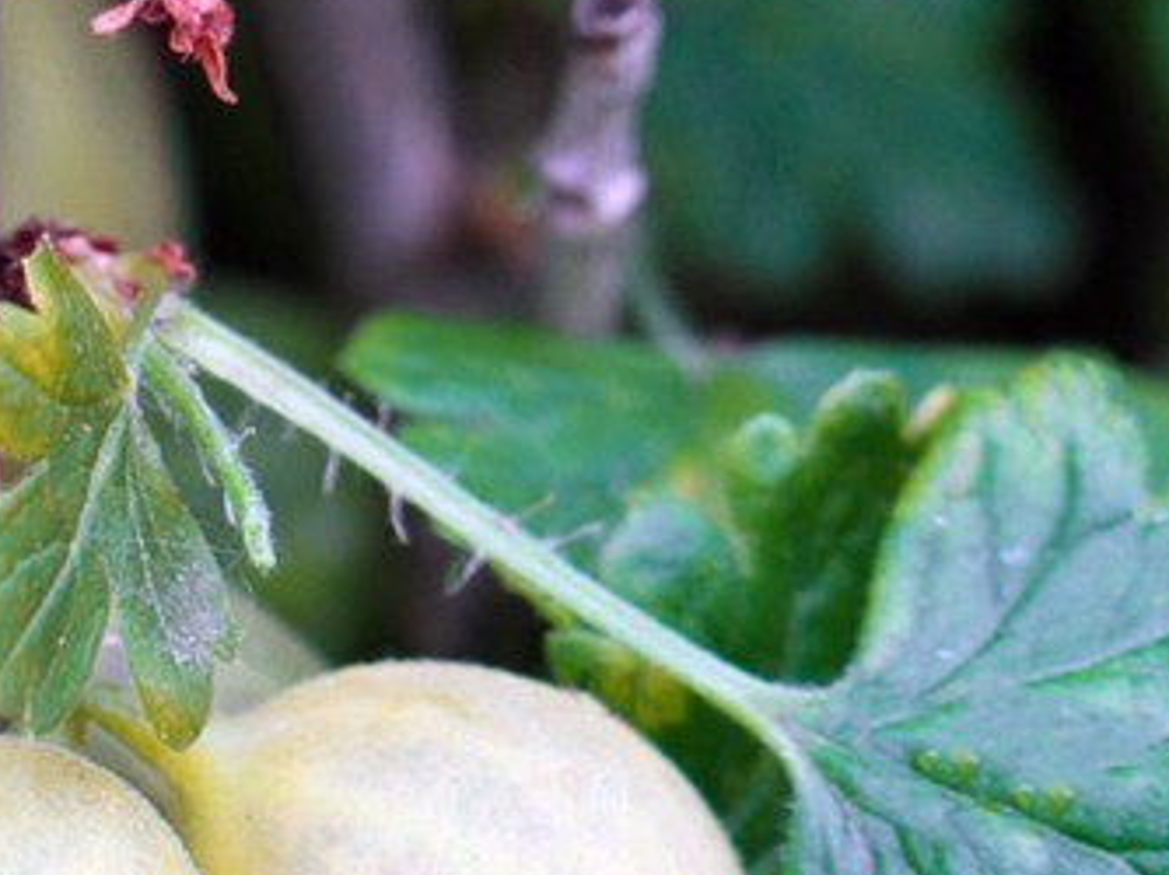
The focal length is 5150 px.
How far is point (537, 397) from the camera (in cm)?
19.0
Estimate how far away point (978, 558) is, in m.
0.166
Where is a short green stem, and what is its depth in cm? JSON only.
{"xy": [477, 519], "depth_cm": 15.8}
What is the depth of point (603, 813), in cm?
14.8
